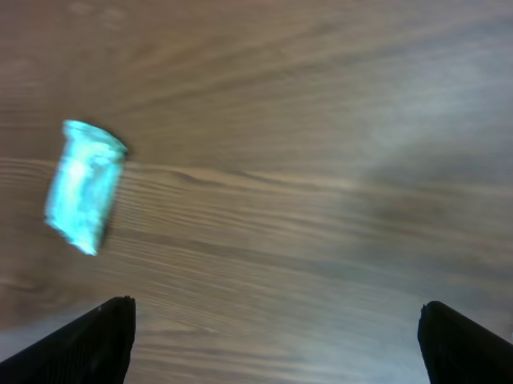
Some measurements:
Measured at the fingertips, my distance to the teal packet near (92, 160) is 32 centimetres.
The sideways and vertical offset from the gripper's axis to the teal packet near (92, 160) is 19 centimetres left and 5 centimetres down.
